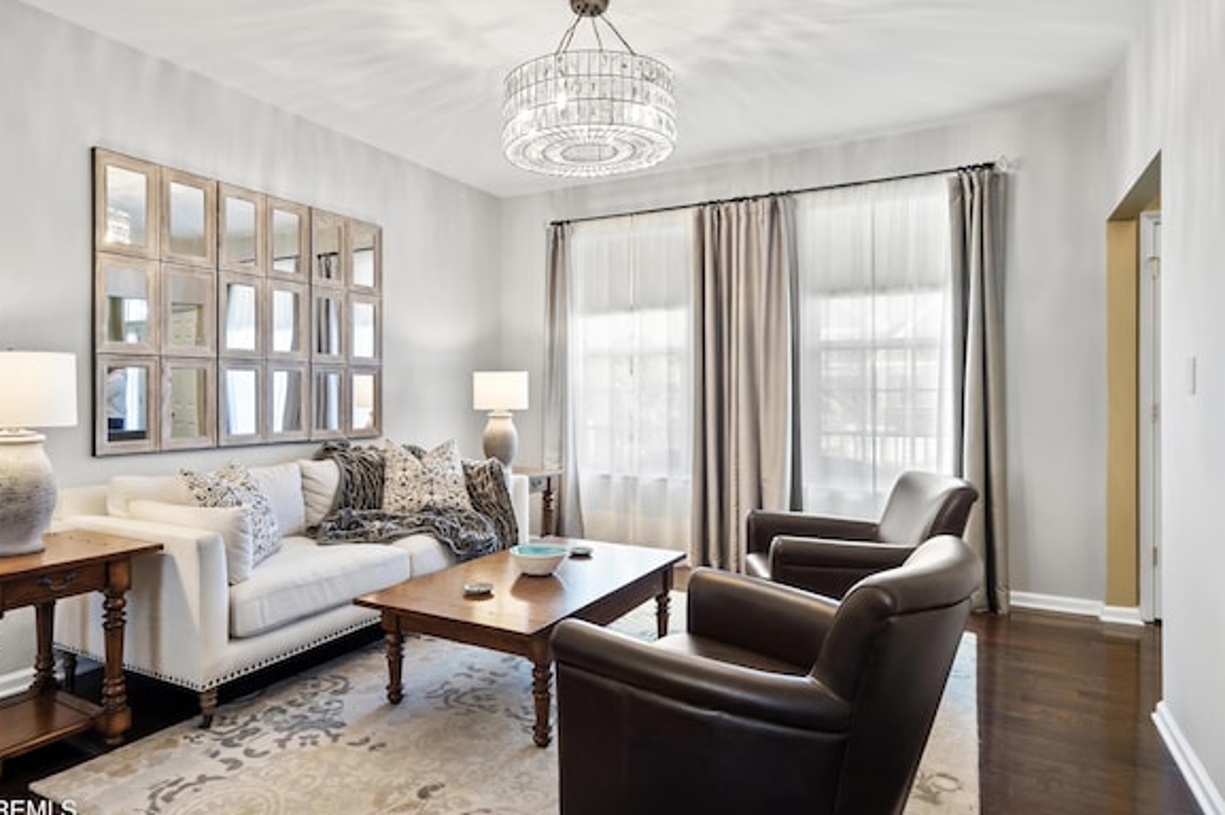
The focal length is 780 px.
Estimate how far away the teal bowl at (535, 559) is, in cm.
311.9
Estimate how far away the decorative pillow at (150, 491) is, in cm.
323.4
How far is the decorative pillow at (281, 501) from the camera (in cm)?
387.3
